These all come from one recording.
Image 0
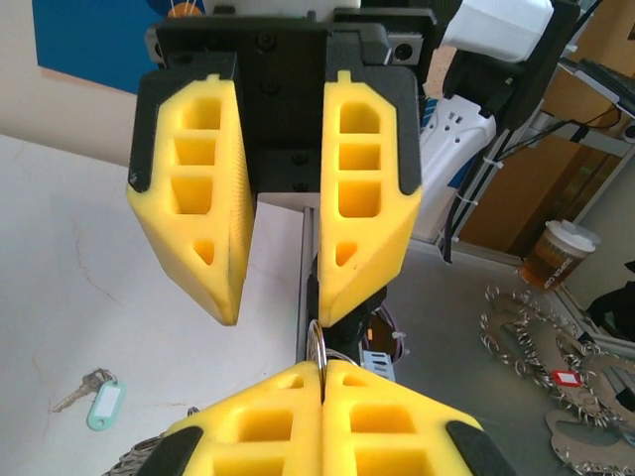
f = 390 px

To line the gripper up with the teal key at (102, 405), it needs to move 21 centimetres left.
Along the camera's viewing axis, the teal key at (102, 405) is 36 centimetres out.
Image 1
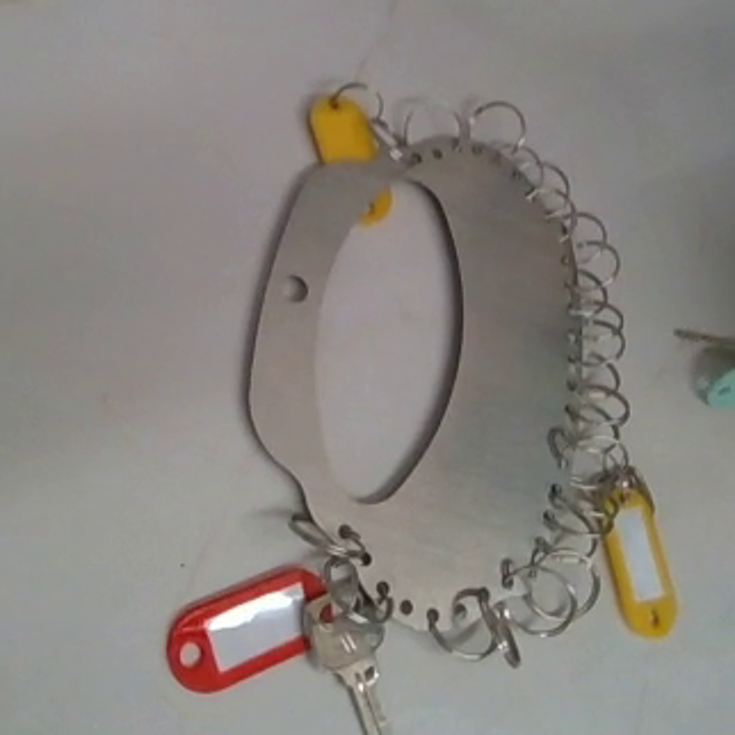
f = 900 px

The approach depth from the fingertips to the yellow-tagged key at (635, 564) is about 16 centimetres.
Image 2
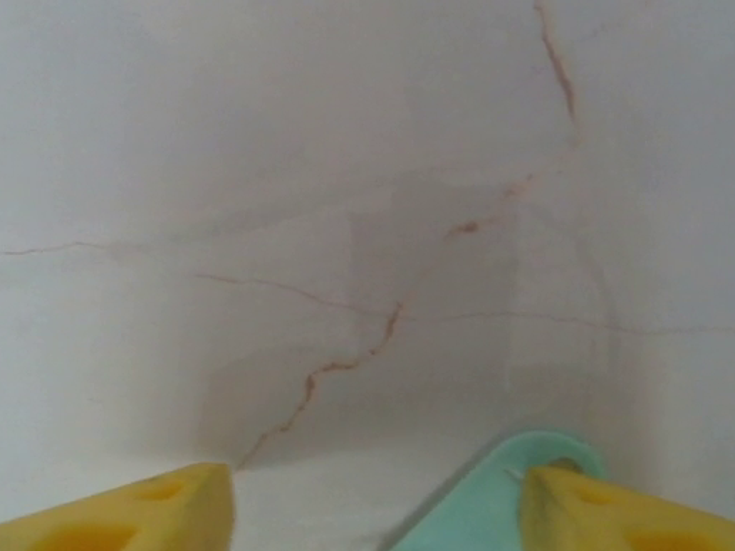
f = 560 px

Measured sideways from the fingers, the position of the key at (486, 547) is 2 centimetres right.
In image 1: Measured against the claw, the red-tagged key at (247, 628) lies left.
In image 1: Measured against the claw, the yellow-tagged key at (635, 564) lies right.
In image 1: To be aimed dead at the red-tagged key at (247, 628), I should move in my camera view down.
